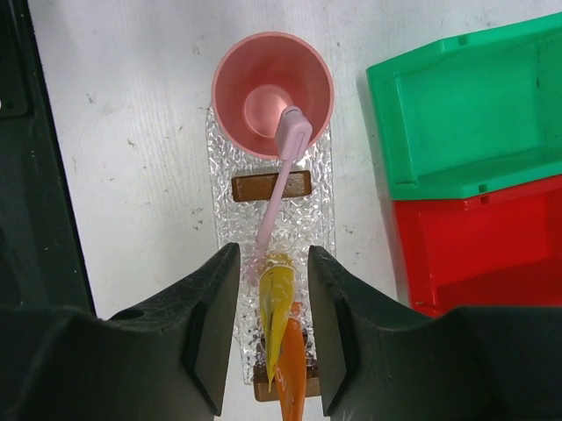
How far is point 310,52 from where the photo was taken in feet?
0.71

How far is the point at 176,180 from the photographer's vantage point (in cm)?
33.2

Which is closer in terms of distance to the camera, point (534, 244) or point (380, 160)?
point (380, 160)

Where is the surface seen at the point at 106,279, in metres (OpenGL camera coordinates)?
(-0.174, -0.071, -0.346)

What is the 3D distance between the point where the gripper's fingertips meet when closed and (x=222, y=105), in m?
0.13

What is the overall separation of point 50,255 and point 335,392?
348mm

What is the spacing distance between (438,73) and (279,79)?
153 mm

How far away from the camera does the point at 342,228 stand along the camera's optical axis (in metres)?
0.35

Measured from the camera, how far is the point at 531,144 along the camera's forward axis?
1.125 ft

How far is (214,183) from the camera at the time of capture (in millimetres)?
333

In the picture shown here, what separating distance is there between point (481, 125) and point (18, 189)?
1.479 ft

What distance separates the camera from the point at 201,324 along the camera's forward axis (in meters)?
0.08

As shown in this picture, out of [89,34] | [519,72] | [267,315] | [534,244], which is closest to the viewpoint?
[267,315]

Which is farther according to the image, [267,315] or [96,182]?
[96,182]

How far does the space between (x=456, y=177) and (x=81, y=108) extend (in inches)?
13.55

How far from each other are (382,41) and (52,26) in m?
0.30

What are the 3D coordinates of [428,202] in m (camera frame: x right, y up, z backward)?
(0.127, 0.006, -0.292)

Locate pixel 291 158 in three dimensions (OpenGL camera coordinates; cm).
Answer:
(0.8, 3.2, -21.8)

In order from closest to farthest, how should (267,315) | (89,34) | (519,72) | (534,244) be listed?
(267,315) → (89,34) → (519,72) → (534,244)

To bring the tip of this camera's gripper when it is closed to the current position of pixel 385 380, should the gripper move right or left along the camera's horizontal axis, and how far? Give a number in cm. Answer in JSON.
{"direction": "right", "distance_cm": 2.0}

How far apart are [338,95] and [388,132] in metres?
0.06

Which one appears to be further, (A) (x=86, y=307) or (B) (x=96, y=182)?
(A) (x=86, y=307)

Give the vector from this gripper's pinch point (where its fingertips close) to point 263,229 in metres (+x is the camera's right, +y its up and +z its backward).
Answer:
(-0.009, 0.003, -0.120)

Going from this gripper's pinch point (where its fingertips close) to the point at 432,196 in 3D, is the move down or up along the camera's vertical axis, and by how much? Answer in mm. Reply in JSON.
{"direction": "up", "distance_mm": 30}

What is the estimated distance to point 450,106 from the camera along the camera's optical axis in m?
0.33

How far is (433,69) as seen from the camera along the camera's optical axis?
1.059 ft

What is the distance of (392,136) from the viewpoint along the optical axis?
0.30 metres
